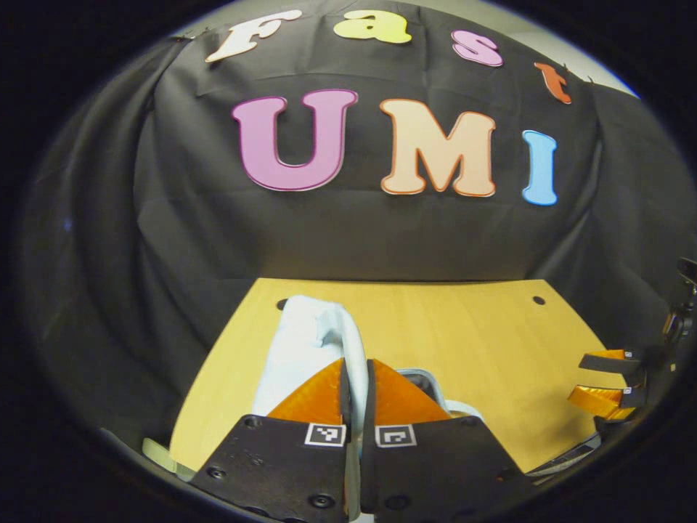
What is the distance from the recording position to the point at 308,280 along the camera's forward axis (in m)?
0.749

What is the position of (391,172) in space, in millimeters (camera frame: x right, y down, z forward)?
(103, -248, 523)

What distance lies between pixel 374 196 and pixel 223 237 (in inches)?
18.79

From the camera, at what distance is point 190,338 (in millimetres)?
774

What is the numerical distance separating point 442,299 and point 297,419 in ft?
2.136

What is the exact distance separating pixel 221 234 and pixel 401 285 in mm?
604

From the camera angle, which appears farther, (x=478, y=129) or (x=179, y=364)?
(x=179, y=364)

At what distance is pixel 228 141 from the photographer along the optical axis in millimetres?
474

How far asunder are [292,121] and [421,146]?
31.7 centimetres

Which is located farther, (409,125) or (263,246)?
(263,246)

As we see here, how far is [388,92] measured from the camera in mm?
403

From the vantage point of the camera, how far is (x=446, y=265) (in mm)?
679

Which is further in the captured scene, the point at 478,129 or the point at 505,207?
the point at 505,207

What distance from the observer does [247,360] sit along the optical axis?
449 mm

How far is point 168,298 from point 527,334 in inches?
47.65

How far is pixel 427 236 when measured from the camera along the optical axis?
0.623m

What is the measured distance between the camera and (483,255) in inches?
25.48

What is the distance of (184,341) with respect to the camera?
2.427ft

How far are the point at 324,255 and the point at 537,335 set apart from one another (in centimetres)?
68.8

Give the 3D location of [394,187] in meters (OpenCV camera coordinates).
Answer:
(0.113, -0.212, 0.546)

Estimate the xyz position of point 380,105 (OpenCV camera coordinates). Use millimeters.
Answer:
(66, -414, 424)
